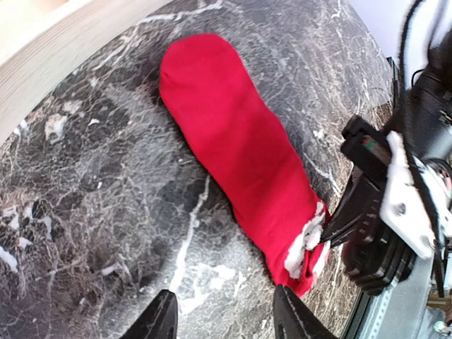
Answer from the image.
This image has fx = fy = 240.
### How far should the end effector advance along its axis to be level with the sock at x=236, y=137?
9.4 cm in the pointing direction.

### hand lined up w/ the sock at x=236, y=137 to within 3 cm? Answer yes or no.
no

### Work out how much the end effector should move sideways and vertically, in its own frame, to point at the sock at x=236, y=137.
It's 0.9 cm right and 3.9 cm up.

